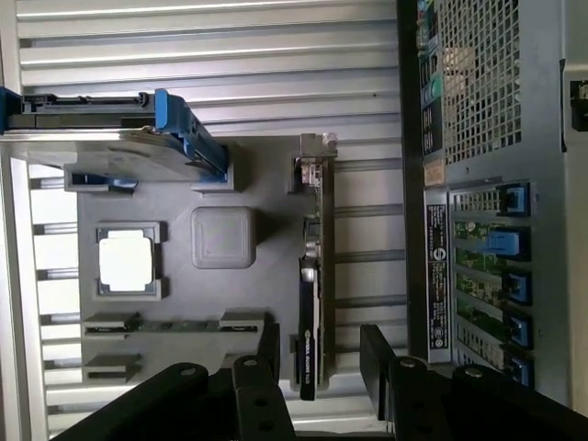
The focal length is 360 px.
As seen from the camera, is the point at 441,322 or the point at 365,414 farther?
the point at 365,414

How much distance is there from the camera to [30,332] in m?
0.31

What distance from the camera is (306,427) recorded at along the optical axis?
0.32m

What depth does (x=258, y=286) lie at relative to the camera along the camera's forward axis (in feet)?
1.01

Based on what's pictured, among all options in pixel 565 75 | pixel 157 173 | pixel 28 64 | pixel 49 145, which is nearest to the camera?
pixel 565 75

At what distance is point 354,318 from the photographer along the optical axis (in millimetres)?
313

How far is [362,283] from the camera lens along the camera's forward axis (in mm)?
313

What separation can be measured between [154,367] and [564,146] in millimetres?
318

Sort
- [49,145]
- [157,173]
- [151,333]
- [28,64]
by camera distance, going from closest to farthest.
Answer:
[49,145]
[157,173]
[151,333]
[28,64]

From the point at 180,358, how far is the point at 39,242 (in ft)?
0.53

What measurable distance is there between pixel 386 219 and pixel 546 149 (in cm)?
16.7

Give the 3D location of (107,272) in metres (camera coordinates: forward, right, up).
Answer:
(0.292, -0.152, -0.039)

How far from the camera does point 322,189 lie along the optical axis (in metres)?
0.23

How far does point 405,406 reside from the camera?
0.08 metres

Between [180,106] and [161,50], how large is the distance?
0.656ft

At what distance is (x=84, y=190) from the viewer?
0.27m

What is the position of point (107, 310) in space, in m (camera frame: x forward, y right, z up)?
(0.305, -0.158, -0.073)

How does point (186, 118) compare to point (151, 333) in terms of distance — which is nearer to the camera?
point (186, 118)

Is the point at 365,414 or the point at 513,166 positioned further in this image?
the point at 365,414

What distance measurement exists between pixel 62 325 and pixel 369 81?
0.34 metres

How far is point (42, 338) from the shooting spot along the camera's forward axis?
0.32 metres

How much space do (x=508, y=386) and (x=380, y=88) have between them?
269 millimetres

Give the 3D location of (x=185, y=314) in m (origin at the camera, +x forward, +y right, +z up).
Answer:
(0.308, -0.092, -0.077)
